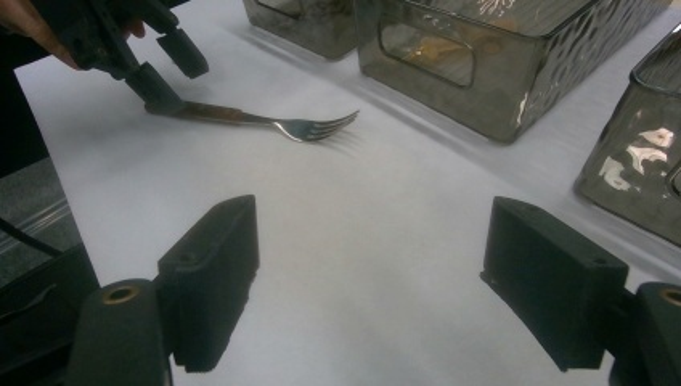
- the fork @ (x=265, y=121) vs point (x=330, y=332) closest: Point (x=330, y=332)
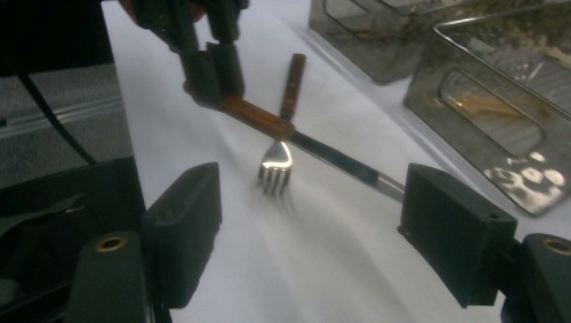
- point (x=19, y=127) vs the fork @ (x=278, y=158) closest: The fork @ (x=278, y=158)
